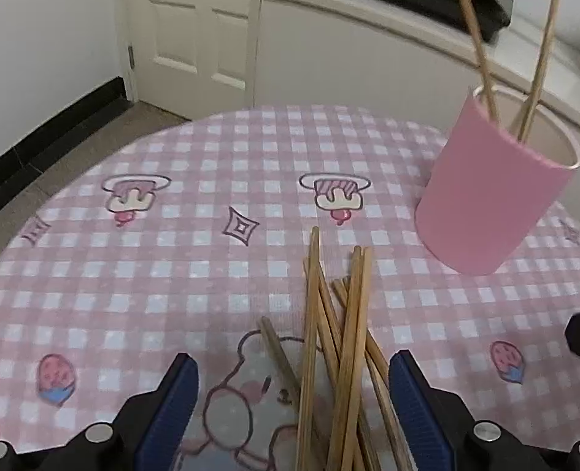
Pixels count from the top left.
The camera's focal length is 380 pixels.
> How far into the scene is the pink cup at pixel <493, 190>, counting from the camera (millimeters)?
It's about 195 millimeters away.
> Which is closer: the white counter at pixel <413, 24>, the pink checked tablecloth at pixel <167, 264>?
It's the pink checked tablecloth.
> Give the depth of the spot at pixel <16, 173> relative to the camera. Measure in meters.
Looks like 1.231 meters.
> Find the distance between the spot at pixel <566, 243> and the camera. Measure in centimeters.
Looks like 28.2 centimeters.
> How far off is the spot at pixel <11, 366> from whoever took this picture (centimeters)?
About 17.2 centimeters from the camera.
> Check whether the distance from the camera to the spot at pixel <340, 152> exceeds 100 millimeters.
yes
